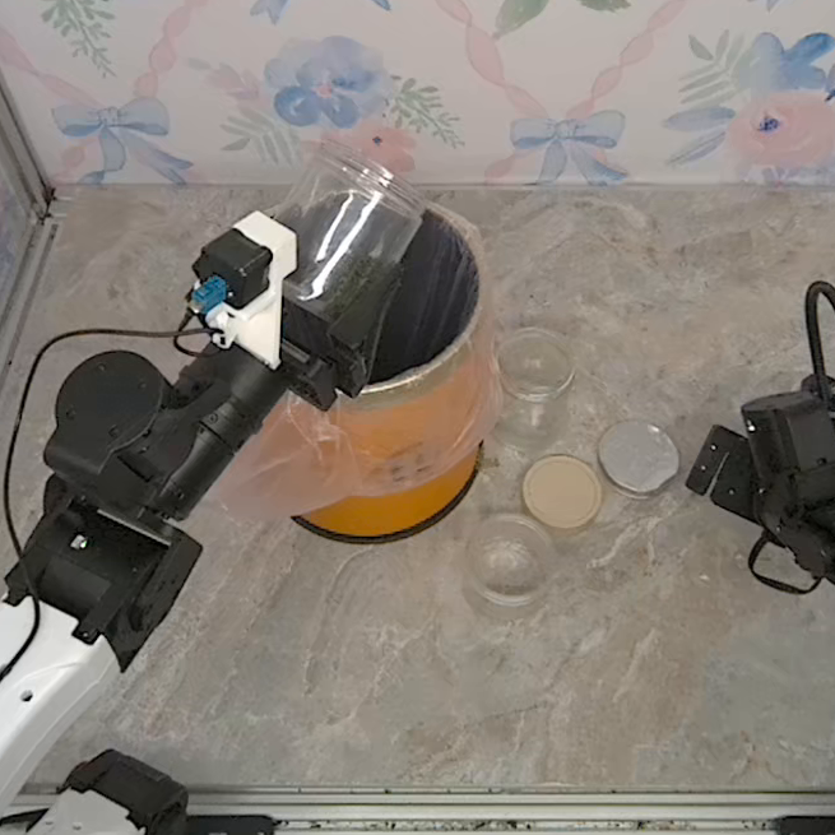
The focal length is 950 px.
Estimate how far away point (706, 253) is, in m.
1.186
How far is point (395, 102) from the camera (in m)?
1.170
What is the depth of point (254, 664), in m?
0.864
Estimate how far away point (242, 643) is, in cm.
87.2
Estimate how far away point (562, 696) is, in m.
0.845
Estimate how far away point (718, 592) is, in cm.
90.6
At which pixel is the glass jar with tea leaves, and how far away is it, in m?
(536, 367), 0.942 m
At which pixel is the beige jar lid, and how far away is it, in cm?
(561, 492), 95.4 cm
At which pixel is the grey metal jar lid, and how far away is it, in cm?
(638, 458), 99.0 cm
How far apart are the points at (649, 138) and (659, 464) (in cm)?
45.5
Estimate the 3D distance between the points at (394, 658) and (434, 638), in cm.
4.0
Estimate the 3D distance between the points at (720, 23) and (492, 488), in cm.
58.2
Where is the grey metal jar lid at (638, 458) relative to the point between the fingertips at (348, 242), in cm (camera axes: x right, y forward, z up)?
26.7, 35.3, -20.6
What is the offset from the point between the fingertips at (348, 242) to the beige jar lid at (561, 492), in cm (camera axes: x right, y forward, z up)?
18.3, 31.8, -23.5
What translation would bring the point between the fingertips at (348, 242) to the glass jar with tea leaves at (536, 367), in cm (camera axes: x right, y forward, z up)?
15.7, 30.5, -10.8
